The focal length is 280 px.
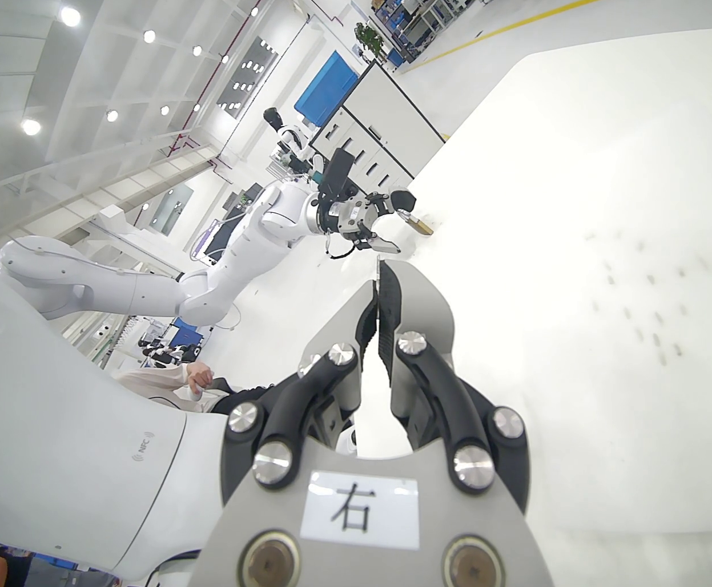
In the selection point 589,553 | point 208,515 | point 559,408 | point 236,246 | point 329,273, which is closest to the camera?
point 589,553

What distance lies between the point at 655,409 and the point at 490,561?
178 millimetres

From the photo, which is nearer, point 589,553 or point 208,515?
point 589,553

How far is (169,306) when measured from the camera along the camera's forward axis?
0.575 metres

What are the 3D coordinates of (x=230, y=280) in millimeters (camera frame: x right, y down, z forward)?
(-264, -28, 582)

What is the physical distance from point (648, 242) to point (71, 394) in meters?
0.659

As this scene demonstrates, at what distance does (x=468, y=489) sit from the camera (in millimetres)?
61

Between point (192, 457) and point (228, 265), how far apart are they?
0.345 m

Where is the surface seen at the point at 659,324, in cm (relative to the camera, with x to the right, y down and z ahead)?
(20.0, 2.2, 16.3)

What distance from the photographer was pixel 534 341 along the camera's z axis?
0.234 metres

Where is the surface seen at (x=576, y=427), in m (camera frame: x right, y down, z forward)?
(0.150, 0.092, 0.179)

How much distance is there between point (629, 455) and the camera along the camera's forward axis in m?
0.146

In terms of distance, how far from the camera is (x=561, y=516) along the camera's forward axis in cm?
16.0

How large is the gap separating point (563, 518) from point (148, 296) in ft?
2.275

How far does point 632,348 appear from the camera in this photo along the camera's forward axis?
0.561 ft

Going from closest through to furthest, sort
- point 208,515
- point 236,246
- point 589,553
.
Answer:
1. point 589,553
2. point 208,515
3. point 236,246

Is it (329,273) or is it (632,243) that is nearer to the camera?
(632,243)

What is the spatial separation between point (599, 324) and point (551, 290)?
54mm

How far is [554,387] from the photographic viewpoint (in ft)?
0.666

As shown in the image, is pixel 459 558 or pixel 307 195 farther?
pixel 307 195

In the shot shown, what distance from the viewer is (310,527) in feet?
0.194

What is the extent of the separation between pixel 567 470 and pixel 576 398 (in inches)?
1.90

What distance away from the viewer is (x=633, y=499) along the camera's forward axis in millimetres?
134
